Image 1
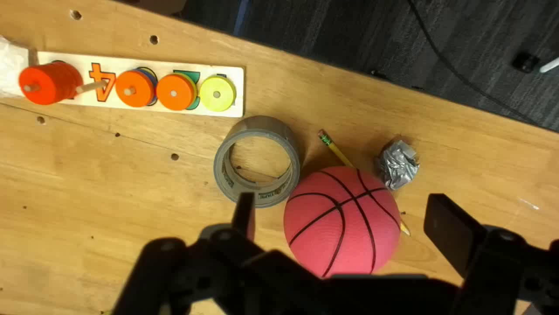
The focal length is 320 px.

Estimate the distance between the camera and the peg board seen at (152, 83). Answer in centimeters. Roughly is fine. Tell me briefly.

The peg board seen at (152, 83) sits about 32 cm away.

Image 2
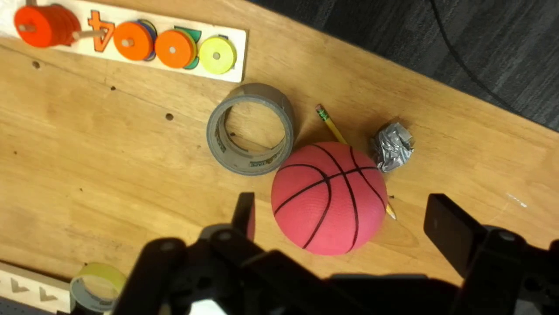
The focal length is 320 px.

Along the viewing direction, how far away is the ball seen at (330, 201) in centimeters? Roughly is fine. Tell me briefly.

28 cm or so.

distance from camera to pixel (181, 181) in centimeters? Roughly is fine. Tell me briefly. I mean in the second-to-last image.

Its depth is about 40 cm.

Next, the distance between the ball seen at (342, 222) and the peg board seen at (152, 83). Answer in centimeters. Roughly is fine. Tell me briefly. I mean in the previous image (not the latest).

Roughly 23 cm.

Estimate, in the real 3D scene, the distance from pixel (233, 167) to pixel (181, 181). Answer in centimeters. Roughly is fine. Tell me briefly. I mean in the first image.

They're about 7 cm apart.

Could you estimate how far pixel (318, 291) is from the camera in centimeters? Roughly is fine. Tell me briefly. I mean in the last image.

Pixel (318, 291) sits about 8 cm away.

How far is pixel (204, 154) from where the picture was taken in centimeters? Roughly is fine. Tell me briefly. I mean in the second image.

Estimated at 40 cm.

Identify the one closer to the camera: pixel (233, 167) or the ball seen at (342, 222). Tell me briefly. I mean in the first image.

The ball seen at (342, 222), by the look of it.

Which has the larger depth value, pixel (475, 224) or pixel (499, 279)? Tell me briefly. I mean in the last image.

Pixel (475, 224) is the more distant one.

